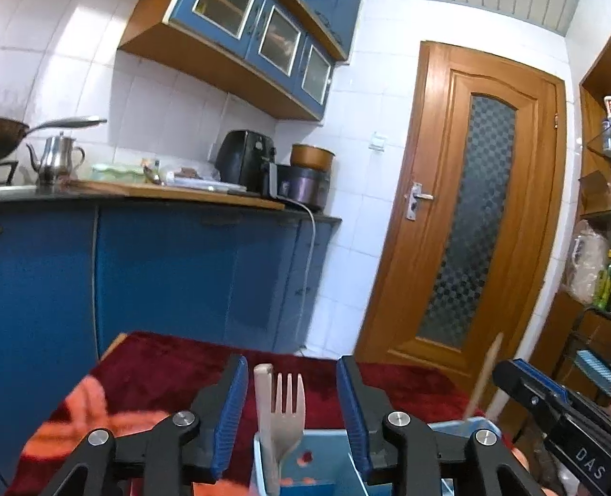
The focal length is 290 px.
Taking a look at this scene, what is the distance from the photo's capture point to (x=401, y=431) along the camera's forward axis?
0.065 meters

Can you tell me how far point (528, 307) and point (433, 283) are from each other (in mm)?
532

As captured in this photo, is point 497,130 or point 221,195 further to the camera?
point 497,130

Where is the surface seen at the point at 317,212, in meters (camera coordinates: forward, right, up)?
(1.470, 0.061, 0.180)

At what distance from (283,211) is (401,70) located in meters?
1.104

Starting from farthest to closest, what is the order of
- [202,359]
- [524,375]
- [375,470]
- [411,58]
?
[411,58] → [202,359] → [524,375] → [375,470]

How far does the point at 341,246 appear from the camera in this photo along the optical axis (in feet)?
5.159

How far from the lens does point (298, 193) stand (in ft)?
4.554

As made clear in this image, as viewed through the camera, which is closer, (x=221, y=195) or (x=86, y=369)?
(x=86, y=369)

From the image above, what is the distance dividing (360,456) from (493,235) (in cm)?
144.0

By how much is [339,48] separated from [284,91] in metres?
0.506

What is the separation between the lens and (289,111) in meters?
1.496

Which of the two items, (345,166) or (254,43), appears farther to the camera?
(345,166)

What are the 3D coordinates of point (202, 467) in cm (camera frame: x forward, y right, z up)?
(5.5, -2.6, -5.4)

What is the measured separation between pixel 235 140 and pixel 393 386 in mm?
1069

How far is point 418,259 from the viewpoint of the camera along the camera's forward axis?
4.337 ft

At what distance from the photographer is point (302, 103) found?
135.0 cm

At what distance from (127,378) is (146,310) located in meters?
0.394

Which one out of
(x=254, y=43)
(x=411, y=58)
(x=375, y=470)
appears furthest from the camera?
(x=411, y=58)

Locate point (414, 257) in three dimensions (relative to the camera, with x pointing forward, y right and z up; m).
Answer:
(1.326, 0.514, -0.033)

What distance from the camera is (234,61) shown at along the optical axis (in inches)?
35.64

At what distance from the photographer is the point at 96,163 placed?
32.21 inches

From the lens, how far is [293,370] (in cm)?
39.2
